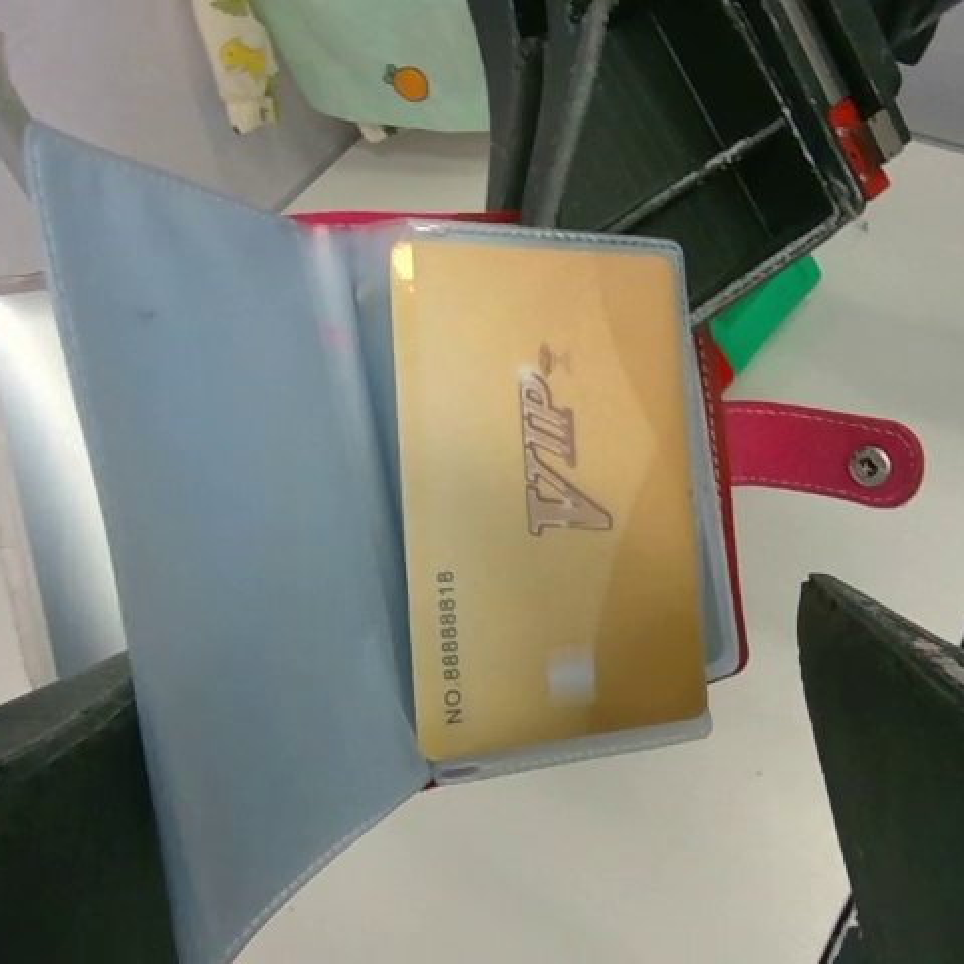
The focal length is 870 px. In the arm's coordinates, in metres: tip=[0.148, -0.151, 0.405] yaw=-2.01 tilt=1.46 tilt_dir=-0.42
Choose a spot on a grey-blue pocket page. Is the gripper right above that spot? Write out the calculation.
Grey-blue pocket page: pixel (209, 543)
Spot straight below the gripper: (540, 593)
Error right in the image ≈ -0.035 m
Error up in the image ≈ -0.013 m (measured parallel to the ground, though from here the point appears above the landing spot)
Image right, in the arm's axes = (cos(yaw), sin(yaw)) = (cos(-2.01), sin(-2.01)) = (-0.425, -0.905)
Image up, in the arm's axes = (-sin(yaw), cos(yaw)) = (0.905, -0.425)
Move = error right · image right + error up · image up = -0.035 · (-0.425, -0.905) + (-0.013) · (0.905, -0.425) = (0.003, 0.037) m
New position = tip + move = (0.148, -0.151) + (0.003, 0.037) = (0.151, -0.114) m
Length of the move = √(0.003² + 0.037²) = 0.037 m
Lined up (within 0.02 m)? 0.037 ≥ 0.02, so no
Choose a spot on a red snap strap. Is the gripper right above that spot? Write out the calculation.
Red snap strap: pixel (822, 452)
Spot straight below the gripper: (540, 593)
Error right in the image ≈ 0.060 m
Error up in the image ≈ 0.049 m
Image right, in the arm's axes = (cos(yaw), sin(yaw)) = (cos(-2.01), sin(-2.01)) = (-0.425, -0.905)
Image up, in the arm's axes = (-sin(yaw), cos(yaw)) = (0.905, -0.425)
Move = error right · image right + error up · image up = 0.060 · (-0.425, -0.905) + 0.049 · (0.905, -0.425) = (0.019, -0.075) m
New position = tip + move = (0.148, -0.151) + (0.019, -0.075) = (0.167, -0.226) m
Length of the move = √(0.019² + (-0.075)²) = 0.077 m
Lined up (within 0.02 m)? 0.077 ≥ 0.02, so no
